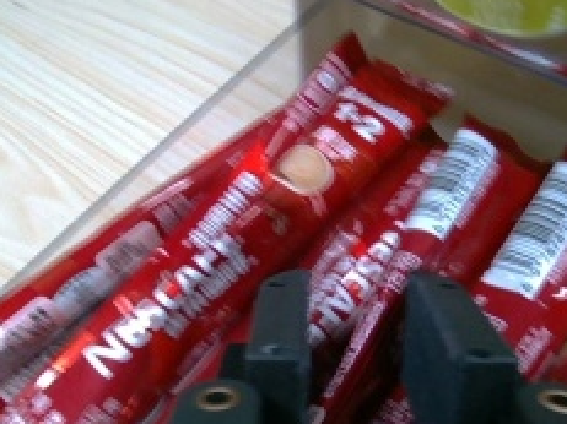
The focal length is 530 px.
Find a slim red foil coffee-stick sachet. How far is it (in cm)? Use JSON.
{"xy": [104, 386], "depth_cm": 10.6}
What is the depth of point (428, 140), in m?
0.15
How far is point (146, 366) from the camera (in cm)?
11.0
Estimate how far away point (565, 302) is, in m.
0.11
